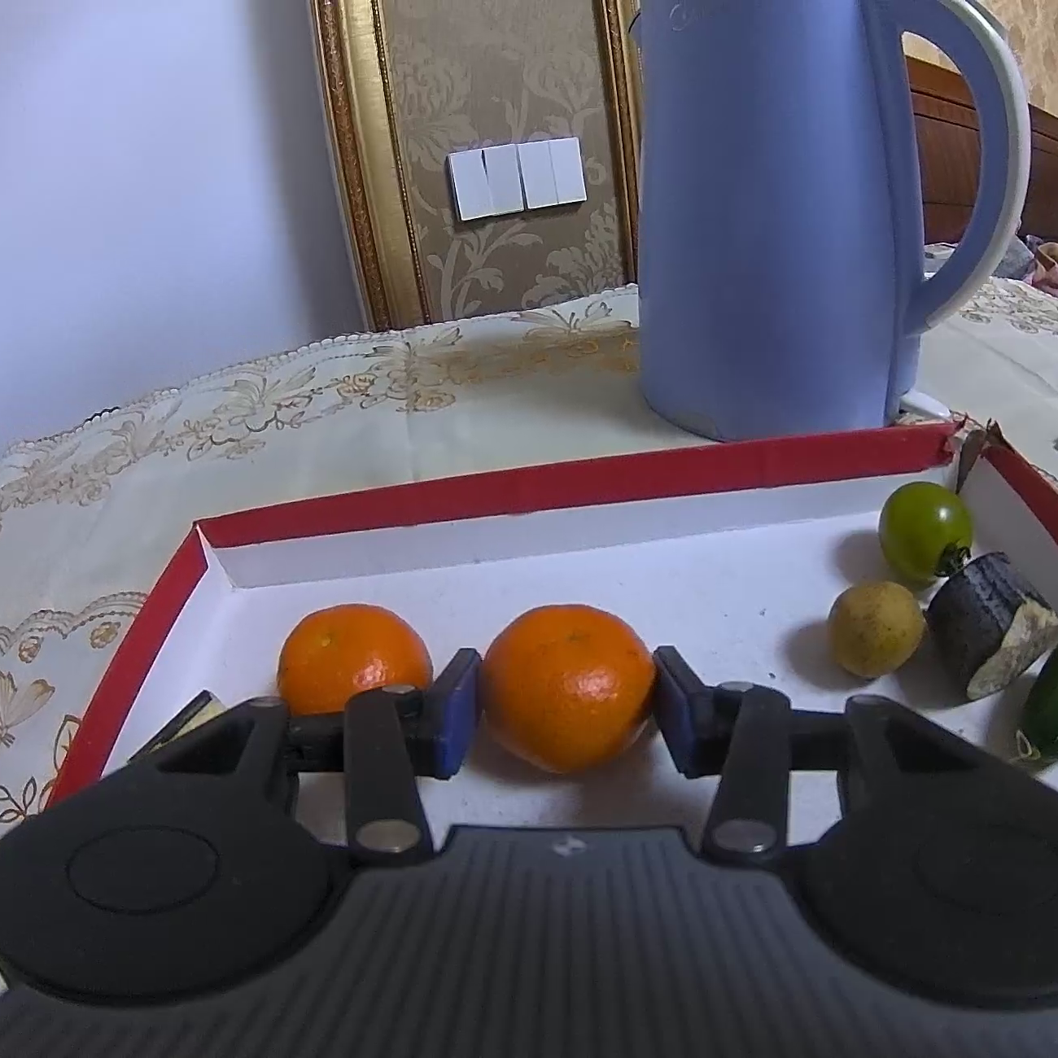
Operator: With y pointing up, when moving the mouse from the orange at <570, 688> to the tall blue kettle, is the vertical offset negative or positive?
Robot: positive
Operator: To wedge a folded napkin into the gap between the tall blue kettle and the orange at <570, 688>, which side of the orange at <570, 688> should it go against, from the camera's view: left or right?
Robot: right
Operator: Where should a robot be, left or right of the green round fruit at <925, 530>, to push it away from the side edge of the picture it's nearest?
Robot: right
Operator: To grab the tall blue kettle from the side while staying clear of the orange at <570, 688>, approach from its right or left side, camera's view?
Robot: right
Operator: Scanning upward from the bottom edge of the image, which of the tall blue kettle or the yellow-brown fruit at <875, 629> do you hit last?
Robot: the tall blue kettle
